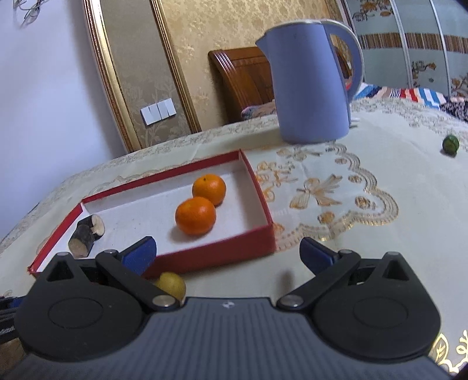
Question: If you flipped this picture across its vertical axis, on which side of the kettle would the orange at (x=195, y=215) be: left or right?
Answer: right

Question: To crop the kettle out of this picture while leaving the orange at (x=195, y=215) in, which edge, right or left, should the crop come from?
Answer: right

Question: In a largest-first ranking, would it be wrong to place the kettle ahead of the orange at (x=195, y=215)?
Answer: no

Question: Claim one: the kettle is bigger than the orange at (x=195, y=215). Claim two: the orange at (x=195, y=215) is bigger than the kettle. Which claim is true, claim two or claim one?
Answer: claim one

